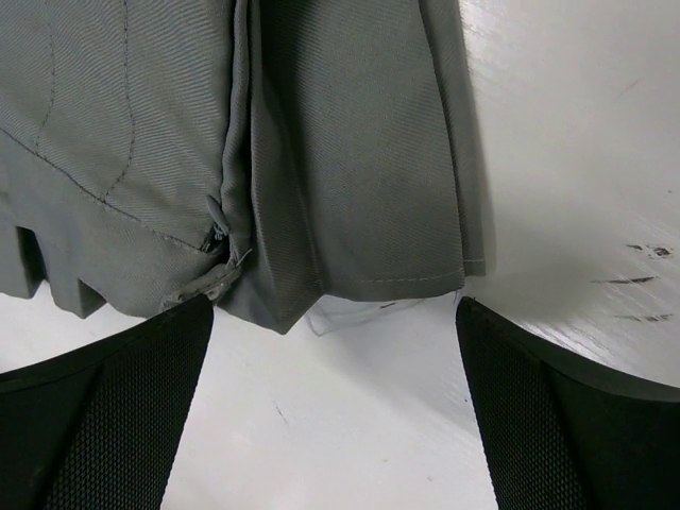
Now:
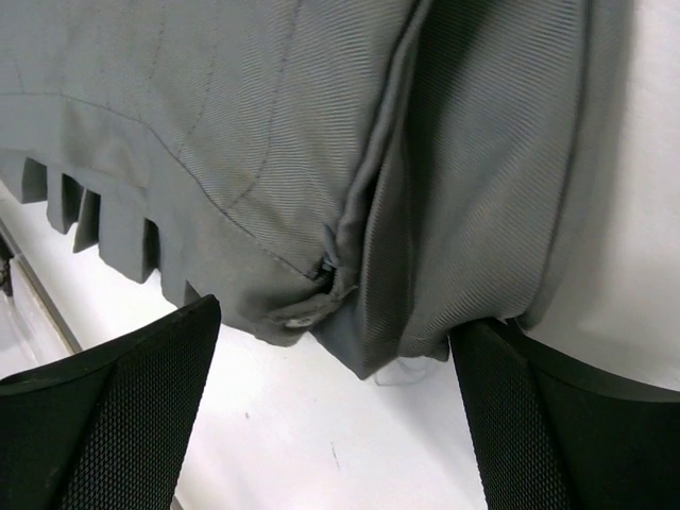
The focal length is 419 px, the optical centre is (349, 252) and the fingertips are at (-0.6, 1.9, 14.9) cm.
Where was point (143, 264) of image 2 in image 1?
[27, 277]
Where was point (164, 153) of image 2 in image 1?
[19, 150]
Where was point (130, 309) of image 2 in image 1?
[26, 330]
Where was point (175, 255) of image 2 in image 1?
[60, 257]
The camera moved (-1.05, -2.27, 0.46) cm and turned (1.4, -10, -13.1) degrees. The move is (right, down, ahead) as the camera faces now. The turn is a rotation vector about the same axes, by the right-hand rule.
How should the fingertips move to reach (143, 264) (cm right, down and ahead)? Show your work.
Match in image 1: (27, 277)
Lens distortion: small
With the camera's turn undone = (27, 277) rotated by (-1.4, 10, 13.1) degrees = (131, 226)
Shift in y = 226 - 264 = -38 px
Pixels from centre = 226 - 252 = -26 px
Depth = (focal length * move down - pixels from centre * move ahead) / shift = (419 * (-2.27) - (-26) * 0.46) / (-38) = (-951.13 - (-11.96)) / (-38) = -939.17 / (-38) = 24.7 cm
Right of the camera = (x - centre x) * depth / focal length = (143 - 349) * 24.7 / 419 = -12.1 cm
Down from the camera = (y - centre y) * depth / focal length = (264 - 252) * 24.7 / 419 = 0.7 cm
From the fingertips = (right, down, depth) - fingertips = (-12.1, 0.7, 24.7) - (-0.6, 1.9, 14.9) = (-11.5, -1.2, 9.8) cm
Between the fingers? no
